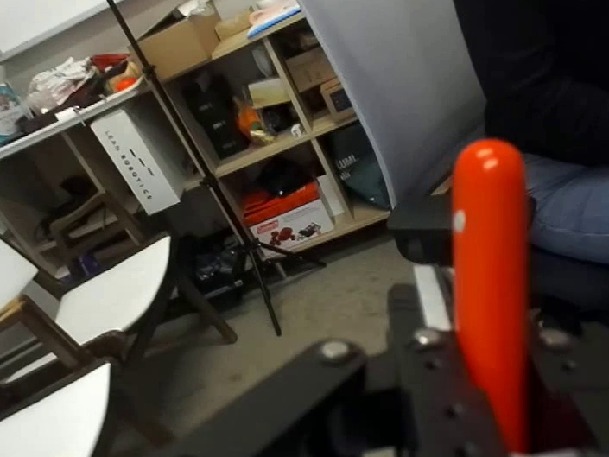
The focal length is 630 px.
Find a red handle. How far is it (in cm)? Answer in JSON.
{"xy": [487, 179], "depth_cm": 11.5}
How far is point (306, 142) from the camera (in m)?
2.28
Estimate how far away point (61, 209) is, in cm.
239.6
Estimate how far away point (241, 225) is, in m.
2.19
